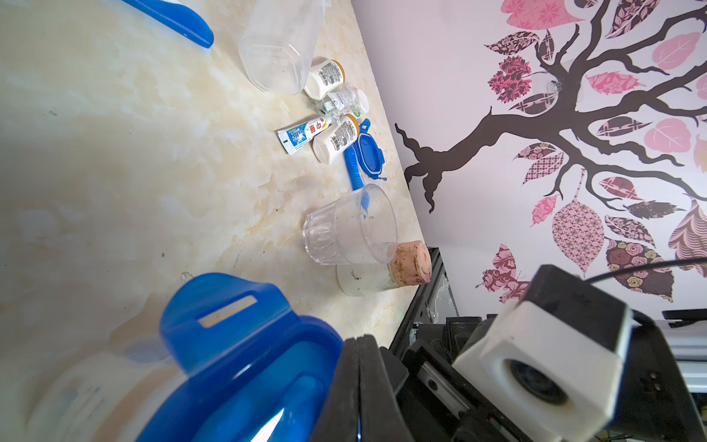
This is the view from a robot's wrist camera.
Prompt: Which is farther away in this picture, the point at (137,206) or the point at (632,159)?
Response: the point at (632,159)

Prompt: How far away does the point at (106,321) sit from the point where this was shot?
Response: 14.9 cm

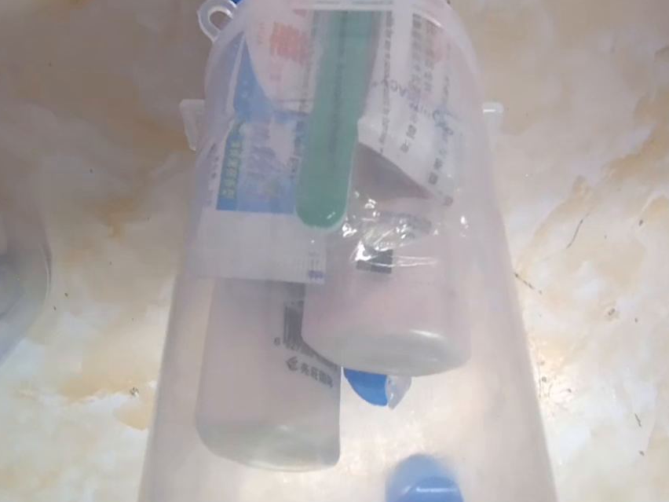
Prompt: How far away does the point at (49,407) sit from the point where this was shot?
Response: 19.8 cm

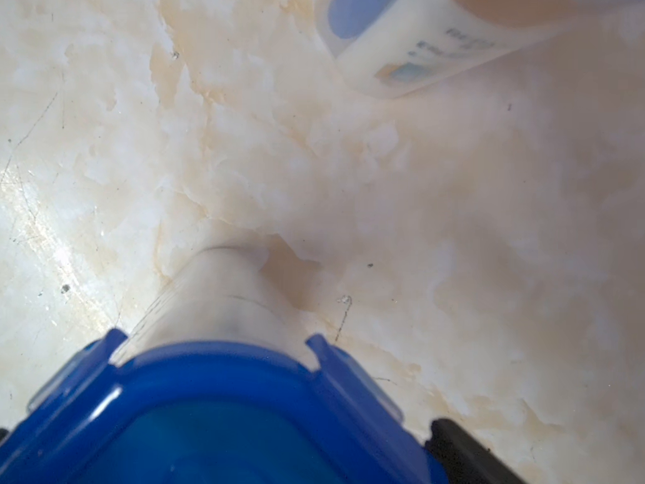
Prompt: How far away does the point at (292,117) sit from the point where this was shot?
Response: 20.9 cm

